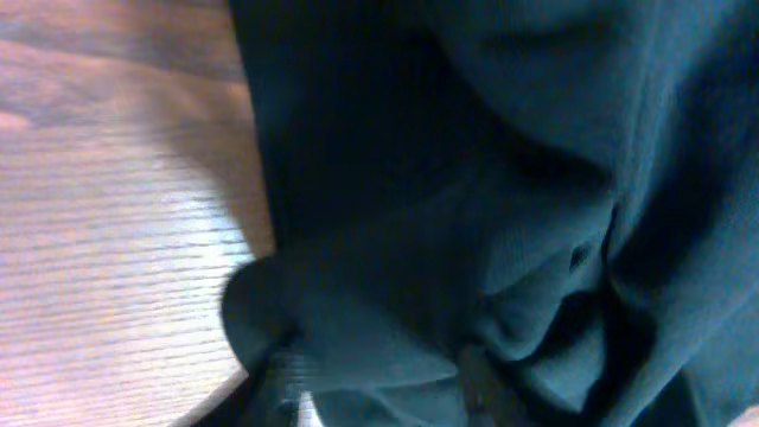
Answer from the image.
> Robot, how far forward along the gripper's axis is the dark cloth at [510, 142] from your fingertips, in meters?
0.044 m
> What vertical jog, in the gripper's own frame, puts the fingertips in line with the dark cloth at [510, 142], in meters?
up by 0.040 m
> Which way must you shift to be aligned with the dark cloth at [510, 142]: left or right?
right
